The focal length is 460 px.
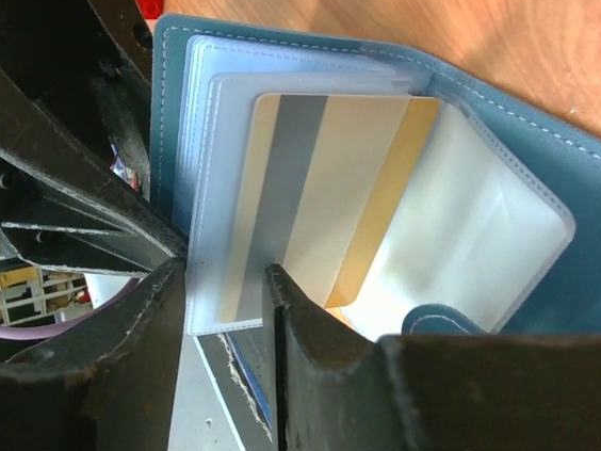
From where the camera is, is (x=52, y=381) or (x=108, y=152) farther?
(x=108, y=152)

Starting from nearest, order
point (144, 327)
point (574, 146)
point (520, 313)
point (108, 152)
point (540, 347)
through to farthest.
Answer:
point (540, 347) → point (144, 327) → point (574, 146) → point (520, 313) → point (108, 152)

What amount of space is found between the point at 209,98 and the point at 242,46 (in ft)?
0.05

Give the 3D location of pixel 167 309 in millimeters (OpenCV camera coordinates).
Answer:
(-32, 20, 108)

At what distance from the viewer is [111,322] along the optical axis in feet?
0.29

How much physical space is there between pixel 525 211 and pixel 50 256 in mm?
153

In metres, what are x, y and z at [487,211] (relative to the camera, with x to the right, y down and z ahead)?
(0.048, -0.004, 0.126)

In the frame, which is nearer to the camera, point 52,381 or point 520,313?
point 52,381

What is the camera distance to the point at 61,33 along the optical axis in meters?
0.14

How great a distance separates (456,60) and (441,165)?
0.03 m

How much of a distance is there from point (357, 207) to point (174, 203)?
0.184ft

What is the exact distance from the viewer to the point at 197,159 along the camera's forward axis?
0.387 feet

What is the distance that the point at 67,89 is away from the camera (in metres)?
0.15

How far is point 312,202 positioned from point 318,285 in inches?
1.45

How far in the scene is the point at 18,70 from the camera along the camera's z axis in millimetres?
134

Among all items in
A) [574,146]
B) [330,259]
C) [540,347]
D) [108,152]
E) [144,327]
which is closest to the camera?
[540,347]

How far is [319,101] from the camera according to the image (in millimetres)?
111

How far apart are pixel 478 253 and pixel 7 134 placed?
5.15 inches

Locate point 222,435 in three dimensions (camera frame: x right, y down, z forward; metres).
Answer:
(-0.059, 0.155, 0.337)

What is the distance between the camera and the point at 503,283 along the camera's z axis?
125 mm

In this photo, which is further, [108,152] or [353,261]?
[108,152]

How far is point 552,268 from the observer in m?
0.12

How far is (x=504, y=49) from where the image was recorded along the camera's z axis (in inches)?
4.69
